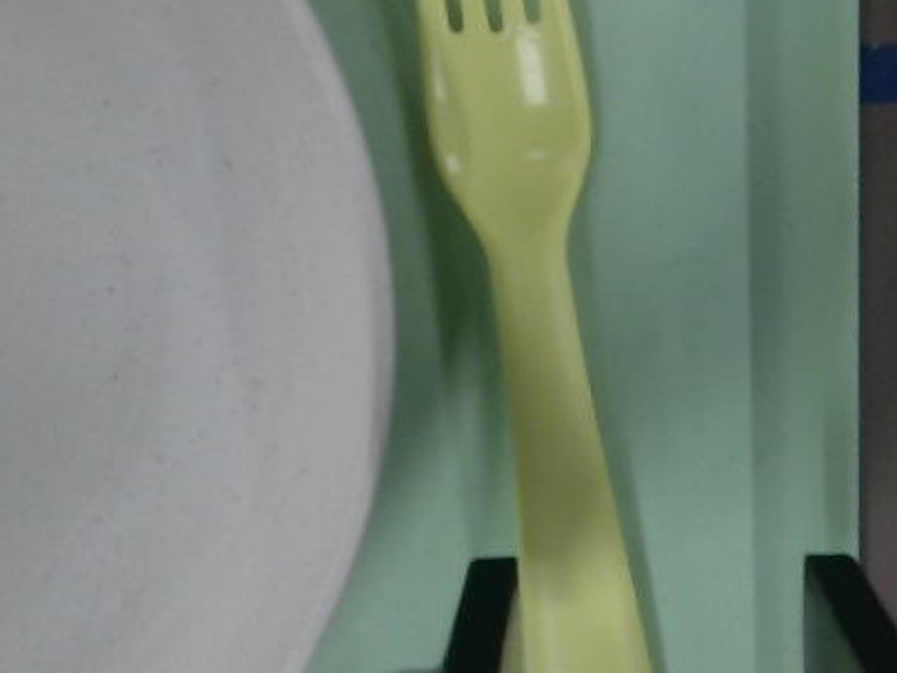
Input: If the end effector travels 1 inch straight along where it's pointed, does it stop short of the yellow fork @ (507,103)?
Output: no
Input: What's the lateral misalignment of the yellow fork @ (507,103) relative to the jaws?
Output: left 2.4 centimeters
